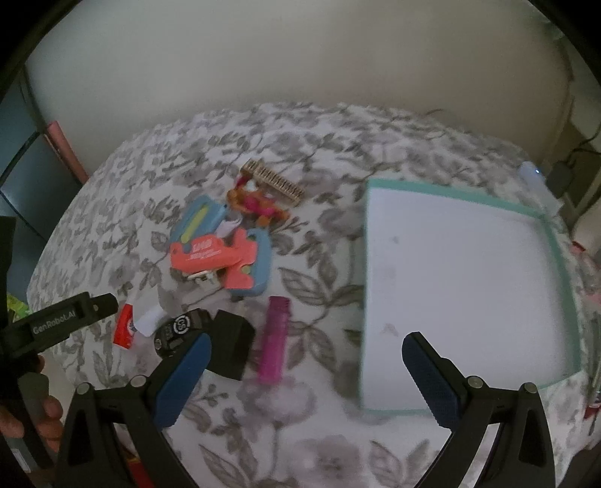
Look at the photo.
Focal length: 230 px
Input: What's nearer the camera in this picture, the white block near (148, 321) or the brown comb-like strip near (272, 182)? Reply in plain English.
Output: Of the white block near (148, 321) and the brown comb-like strip near (272, 182), the one in front from the camera's view is the white block.
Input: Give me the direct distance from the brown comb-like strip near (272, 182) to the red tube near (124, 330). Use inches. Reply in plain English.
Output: Measured in 3D, the distance from the brown comb-like strip near (272, 182) to the red tube near (124, 330) is 9.6 in.
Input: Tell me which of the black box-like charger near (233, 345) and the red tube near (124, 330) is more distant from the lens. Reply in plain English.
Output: Comparing the red tube near (124, 330) and the black box-like charger near (233, 345), the more distant object is the red tube.
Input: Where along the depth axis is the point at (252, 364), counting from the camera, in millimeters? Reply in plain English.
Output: Relative to the camera, the point at (252, 364) sits at a depth of 187 mm.
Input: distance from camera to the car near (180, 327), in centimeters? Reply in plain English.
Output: Measured from the camera, the car near (180, 327) is 18.3 cm away.
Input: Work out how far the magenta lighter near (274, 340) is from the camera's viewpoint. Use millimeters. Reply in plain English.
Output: The magenta lighter near (274, 340) appears at a camera distance of 188 mm.
